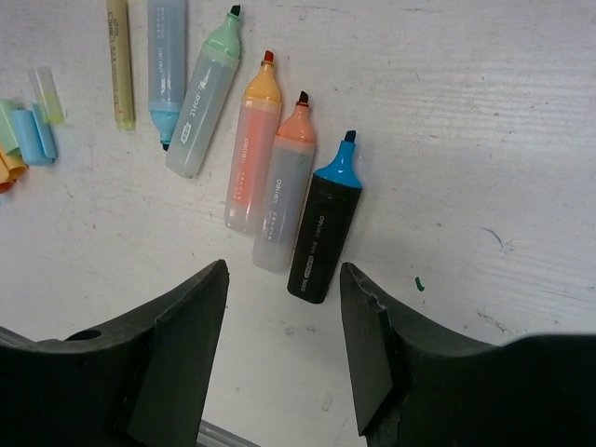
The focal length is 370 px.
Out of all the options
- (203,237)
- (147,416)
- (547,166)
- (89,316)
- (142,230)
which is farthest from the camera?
(89,316)

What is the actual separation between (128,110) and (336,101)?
14.3 centimetres

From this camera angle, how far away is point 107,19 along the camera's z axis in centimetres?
24.3

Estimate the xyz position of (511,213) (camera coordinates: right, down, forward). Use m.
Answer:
(0.103, -0.007, 0.175)

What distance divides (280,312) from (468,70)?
17.1 cm

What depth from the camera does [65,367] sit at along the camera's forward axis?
0.047 metres

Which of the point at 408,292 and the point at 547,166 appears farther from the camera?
the point at 408,292

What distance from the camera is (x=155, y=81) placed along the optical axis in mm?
222

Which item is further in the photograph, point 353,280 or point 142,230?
point 142,230

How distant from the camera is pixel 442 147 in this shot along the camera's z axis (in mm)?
181

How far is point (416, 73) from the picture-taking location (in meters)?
0.178

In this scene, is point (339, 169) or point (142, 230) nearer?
point (339, 169)

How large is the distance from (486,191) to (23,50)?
34.1 centimetres

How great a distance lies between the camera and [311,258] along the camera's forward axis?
204 millimetres

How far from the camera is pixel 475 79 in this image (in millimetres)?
170

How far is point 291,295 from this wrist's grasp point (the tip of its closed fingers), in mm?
85

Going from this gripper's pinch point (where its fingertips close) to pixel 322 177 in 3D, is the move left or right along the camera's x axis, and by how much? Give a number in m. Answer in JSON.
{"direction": "right", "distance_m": 0.019}

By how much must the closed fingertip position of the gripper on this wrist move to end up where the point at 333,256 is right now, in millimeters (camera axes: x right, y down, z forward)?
(26, -1, 53)

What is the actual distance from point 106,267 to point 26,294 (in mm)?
119

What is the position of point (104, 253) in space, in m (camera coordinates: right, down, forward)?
(-0.155, 0.020, 0.289)

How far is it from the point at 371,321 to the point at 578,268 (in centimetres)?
13.9

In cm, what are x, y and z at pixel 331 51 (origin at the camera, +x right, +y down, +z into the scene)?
(1.8, -9.4, 19.2)

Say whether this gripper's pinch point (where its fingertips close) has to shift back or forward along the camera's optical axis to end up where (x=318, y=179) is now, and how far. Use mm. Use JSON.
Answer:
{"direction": "forward", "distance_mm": 43}

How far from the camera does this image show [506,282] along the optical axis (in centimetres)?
18.2

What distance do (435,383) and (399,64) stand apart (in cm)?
16.9

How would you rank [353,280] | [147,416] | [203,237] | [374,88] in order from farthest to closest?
[203,237] > [374,88] > [353,280] > [147,416]

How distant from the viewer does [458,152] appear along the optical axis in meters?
0.178
